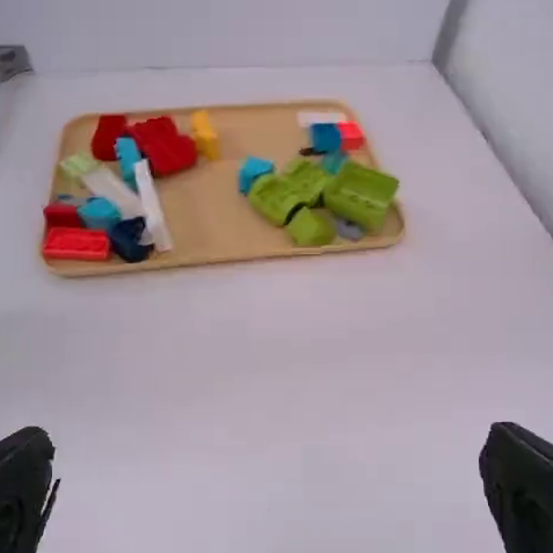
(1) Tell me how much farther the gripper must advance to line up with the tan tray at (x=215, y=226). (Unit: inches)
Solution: 15.6in
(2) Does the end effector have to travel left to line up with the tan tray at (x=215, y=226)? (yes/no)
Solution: yes
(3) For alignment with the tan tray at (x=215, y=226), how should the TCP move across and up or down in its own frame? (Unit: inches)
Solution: 2.3in left / 3.4in down
